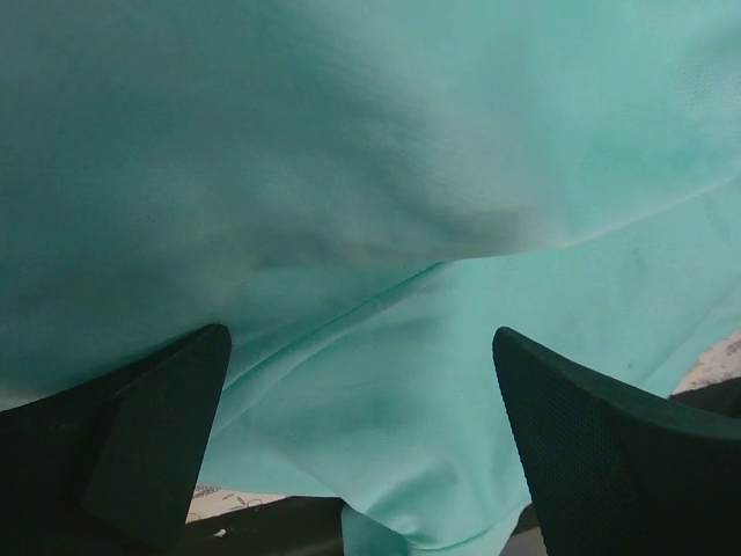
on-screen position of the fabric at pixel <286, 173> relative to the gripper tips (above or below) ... above
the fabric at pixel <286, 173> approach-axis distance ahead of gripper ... 2.2 cm
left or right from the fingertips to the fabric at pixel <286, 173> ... left
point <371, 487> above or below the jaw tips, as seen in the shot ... below
